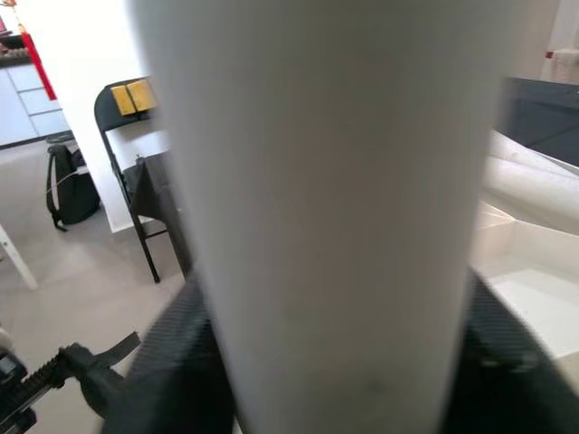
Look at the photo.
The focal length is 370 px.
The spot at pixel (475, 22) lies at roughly 45 mm from the camera.
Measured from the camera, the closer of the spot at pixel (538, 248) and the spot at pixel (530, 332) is the spot at pixel (530, 332).
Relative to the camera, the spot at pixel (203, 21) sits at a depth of 46 mm.
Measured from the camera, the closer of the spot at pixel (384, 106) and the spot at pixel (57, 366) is the spot at pixel (384, 106).
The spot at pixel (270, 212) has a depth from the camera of 54 mm.
